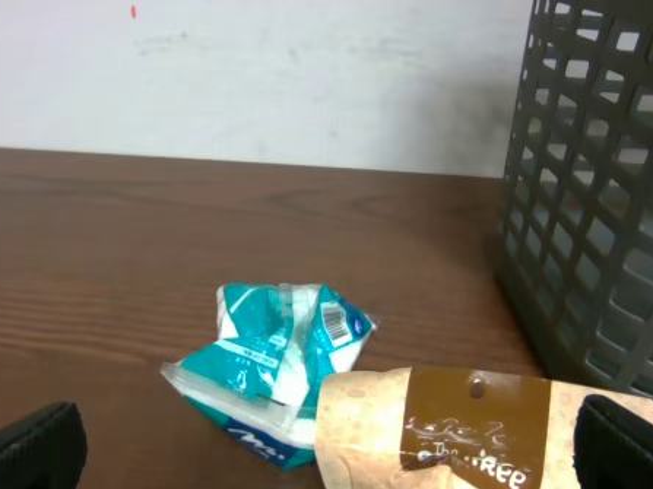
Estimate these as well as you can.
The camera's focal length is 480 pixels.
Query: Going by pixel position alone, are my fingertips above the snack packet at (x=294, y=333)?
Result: no
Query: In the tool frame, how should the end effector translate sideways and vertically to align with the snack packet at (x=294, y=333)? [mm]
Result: 8 millimetres to the left, 81 millimetres down
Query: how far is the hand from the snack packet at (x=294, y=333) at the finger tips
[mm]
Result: 174 millimetres
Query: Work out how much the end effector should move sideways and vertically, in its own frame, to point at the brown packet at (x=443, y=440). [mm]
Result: 66 millimetres to the right, 105 millimetres down
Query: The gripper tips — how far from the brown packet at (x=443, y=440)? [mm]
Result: 157 millimetres
